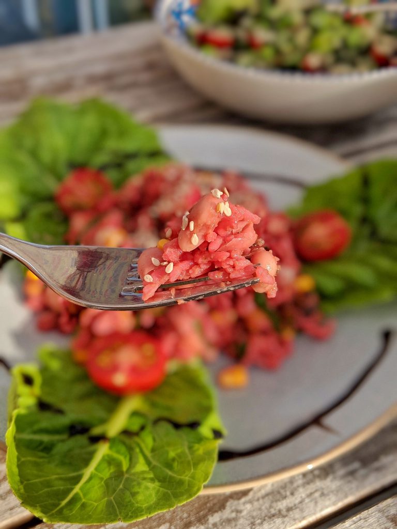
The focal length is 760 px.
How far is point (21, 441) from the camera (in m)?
0.248
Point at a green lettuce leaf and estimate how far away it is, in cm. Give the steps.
Position in the image: (106, 444)
Opposite edges: (6, 439), (216, 445)
Span in pixels = √((216 - 6)² + (445 - 439)²) = 210 px
Real span ≈ 7.0 cm
Depth = focal length · real span / span in pixels = 760 · 7.0 / 210 = 25.3 cm
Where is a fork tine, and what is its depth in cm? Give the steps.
Position in the image: (195, 293)
Opposite edges: (136, 307), (258, 280)
Span in pixels = √((258 - 136)² + (307 - 280)²) = 125 px
Real span ≈ 3.9 cm
Depth = focal length · real span / span in pixels = 760 · 3.9 / 125 = 23.7 cm
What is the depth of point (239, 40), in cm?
41.7
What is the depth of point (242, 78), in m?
0.366
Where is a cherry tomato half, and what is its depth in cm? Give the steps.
Position in the image: (126, 362)
Opposite edges: (87, 361), (165, 363)
Span in pixels = √((165 - 87)² + (363 - 361)²) = 78 px
Real span ≈ 2.9 cm
Depth = focal length · real span / span in pixels = 760 · 2.9 / 78 = 28.3 cm
